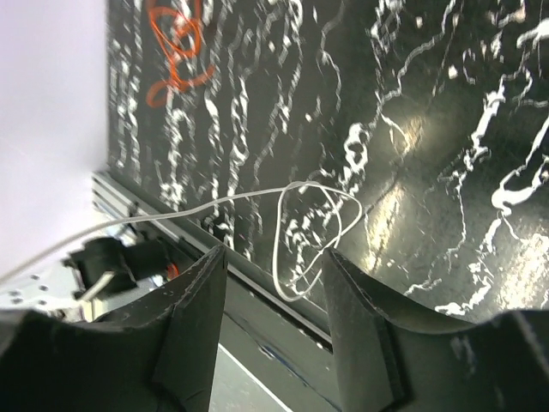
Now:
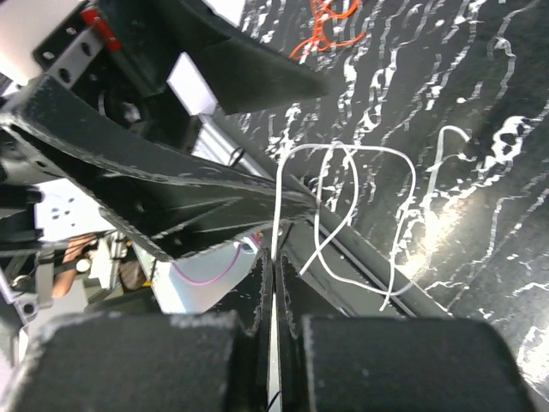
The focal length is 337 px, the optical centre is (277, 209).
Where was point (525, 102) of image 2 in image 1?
[358, 109]
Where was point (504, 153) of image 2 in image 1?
[356, 162]
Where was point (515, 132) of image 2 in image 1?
[358, 140]
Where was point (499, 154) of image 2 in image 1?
[352, 163]
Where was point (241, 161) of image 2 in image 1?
[140, 213]
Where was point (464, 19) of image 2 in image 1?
[289, 39]
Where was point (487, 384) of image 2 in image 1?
on the gripper
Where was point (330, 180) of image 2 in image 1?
[222, 218]
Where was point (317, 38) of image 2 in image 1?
[176, 79]
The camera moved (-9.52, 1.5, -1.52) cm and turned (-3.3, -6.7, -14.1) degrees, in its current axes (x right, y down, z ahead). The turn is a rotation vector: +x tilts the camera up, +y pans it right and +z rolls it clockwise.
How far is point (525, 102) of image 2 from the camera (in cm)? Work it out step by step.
Same point in image 1: (358, 109)
Lens distortion: small
Corrected for the turn = (358, 109) rotated by (3.3, 6.7, 14.1) degrees = (429, 112)
Shift in x = 429 - 525 = -96 px
Pixels from centre = 429 - 277 = 152 px
Depth = (focal length * move right - pixels from centre * move ahead) / shift = (337 * (-9.52) - 152 * (-1.52)) / (-96) = (-3208.24 - (-231.04)) / (-96) = -2977.2 / (-96) = 31.0 cm
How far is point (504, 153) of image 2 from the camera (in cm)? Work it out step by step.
Same point in image 1: (356, 162)
Lens distortion: small
Corrected for the turn = (356, 162) rotated by (3.3, 6.7, 14.1) degrees = (412, 167)
Shift in x = 412 - 504 = -92 px
Pixels from centre = 412 - 277 = 135 px
Depth = (focal length * move right - pixels from centre * move ahead) / shift = (337 * (-9.52) - 135 * (-1.52)) / (-92) = (-3208.24 - (-205.2)) / (-92) = -3003.04 / (-92) = 32.6 cm
